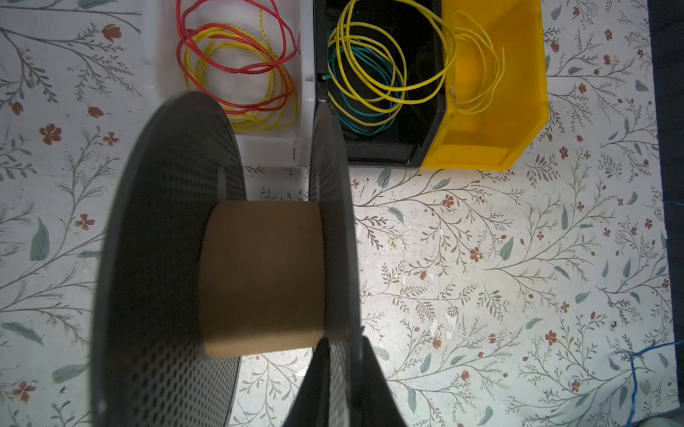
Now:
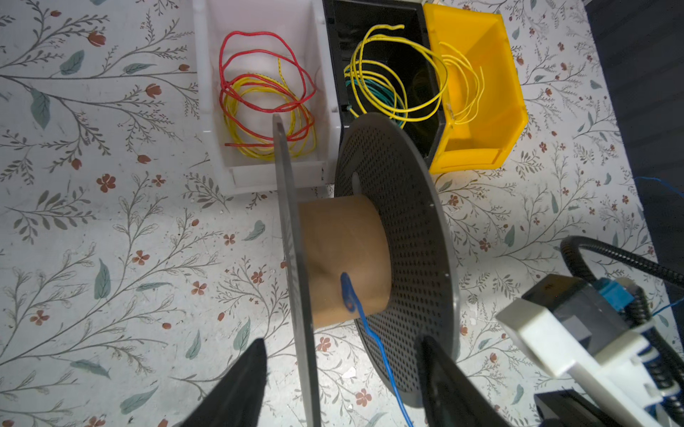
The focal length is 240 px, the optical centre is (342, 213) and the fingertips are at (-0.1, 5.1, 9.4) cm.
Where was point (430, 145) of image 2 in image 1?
[425, 134]
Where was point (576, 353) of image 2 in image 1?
out of view
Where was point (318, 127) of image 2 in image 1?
[298, 96]
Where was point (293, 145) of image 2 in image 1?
[267, 116]
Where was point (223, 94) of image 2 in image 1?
[182, 45]
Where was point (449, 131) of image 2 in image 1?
[449, 121]
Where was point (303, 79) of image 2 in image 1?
[284, 36]
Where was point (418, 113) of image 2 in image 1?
[414, 94]
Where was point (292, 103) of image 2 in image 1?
[265, 64]
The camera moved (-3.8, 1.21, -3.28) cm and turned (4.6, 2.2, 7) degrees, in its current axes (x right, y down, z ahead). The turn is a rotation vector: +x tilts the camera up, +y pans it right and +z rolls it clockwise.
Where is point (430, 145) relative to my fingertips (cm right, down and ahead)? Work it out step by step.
Match in image 1: (425, 134)
Lens distortion: small
Corrected for the turn = (425, 134) rotated by (-4.6, -2.2, -7) degrees = (404, 147)
Parallax in x = 404 - 430 = -26 px
Pixels from centre = 404 - 342 = 62 px
Depth = (focal length * move right - pixels from centre * move ahead) / parallax = (240 * (-3.8) - 62 * (-3.28)) / (-26) = (-912 - (-203.36)) / (-26) = -708.64 / (-26) = 27.3 cm
Right of the camera ~ 10.0 cm
Down from the camera ~ -7.3 cm
Offset = (right, down, depth) - fingertips = (10.0, -7.3, 27.3) - (-0.1, 5.1, 9.4) = (10.1, -12.4, 17.9) cm
Between the fingers? no
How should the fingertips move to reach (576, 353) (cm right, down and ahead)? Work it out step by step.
Match in image 1: out of view, so can't triangulate
Depth ~ 12.1 cm
Right of the camera ~ 11.9 cm
Down from the camera ~ 6.6 cm
Offset = (right, down, depth) - fingertips = (11.9, 6.6, 12.1) - (-0.1, 5.1, 9.4) = (12.0, 1.5, 2.7) cm
Between the fingers? no
